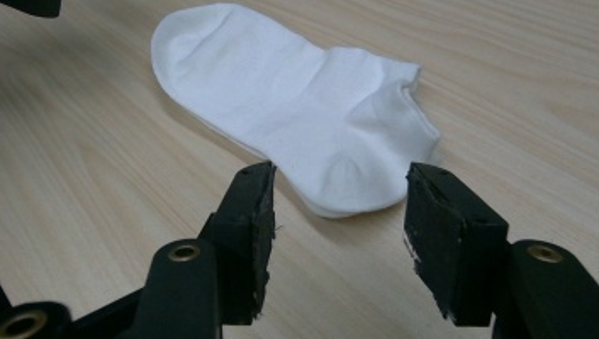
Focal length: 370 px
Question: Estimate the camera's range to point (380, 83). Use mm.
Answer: approximately 188 mm

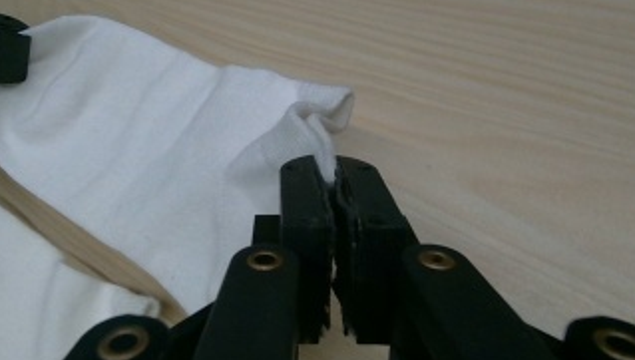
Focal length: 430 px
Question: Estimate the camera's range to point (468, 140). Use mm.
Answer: approximately 173 mm

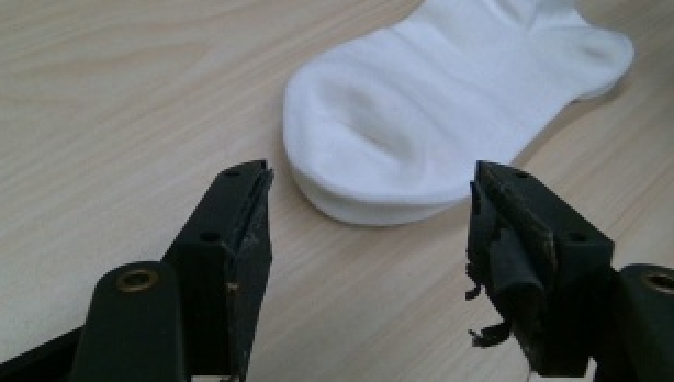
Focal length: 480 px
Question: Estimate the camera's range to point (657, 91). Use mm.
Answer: approximately 243 mm

